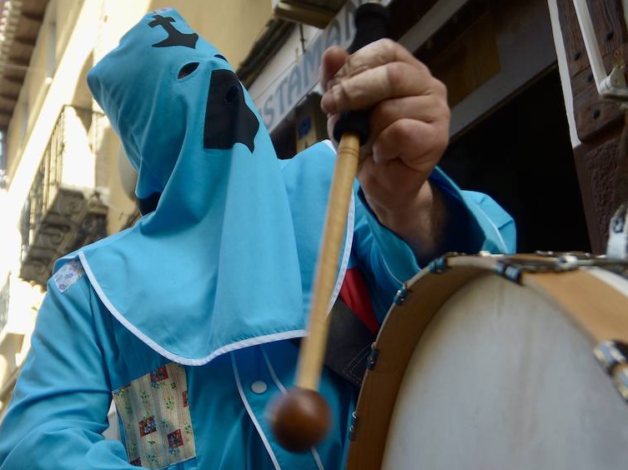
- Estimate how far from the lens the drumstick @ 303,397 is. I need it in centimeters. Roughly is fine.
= 85
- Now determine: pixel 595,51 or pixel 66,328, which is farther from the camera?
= pixel 595,51
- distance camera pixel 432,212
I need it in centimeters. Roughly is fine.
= 118
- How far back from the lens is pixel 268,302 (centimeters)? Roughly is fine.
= 110
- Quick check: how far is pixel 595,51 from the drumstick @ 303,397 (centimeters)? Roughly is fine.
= 148
